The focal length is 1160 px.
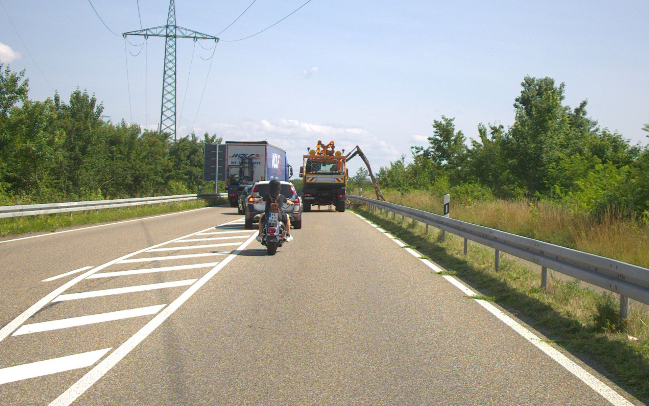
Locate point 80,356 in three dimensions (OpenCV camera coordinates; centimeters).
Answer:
(-206, 134, 989)

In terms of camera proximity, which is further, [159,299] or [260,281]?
[260,281]

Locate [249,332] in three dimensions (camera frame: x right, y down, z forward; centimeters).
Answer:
(-73, 133, 1158)

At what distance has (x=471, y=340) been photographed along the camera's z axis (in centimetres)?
1110

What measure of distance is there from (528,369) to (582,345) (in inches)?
53.2

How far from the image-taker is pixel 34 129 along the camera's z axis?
5303 cm

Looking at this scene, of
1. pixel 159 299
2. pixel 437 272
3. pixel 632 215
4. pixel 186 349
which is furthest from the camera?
pixel 632 215

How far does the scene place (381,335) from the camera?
1153cm

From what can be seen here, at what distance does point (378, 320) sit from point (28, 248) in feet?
45.8

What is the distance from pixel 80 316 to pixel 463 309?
14.7 feet

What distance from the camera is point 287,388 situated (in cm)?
855

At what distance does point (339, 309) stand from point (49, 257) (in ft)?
33.0

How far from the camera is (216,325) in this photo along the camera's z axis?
39.8 feet

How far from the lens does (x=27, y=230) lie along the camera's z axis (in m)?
31.0

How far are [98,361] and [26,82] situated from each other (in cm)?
3944

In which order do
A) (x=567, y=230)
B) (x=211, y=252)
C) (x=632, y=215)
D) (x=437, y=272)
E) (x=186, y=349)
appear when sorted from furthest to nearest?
(x=567, y=230)
(x=632, y=215)
(x=211, y=252)
(x=437, y=272)
(x=186, y=349)

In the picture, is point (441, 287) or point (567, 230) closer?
point (441, 287)

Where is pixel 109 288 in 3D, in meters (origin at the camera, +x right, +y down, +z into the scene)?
(-2.95, 1.23, 16.07)

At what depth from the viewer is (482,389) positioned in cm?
856

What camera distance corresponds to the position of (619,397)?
820 cm

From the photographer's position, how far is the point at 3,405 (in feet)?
25.5

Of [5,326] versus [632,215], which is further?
[632,215]

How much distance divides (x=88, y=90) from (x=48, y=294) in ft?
200
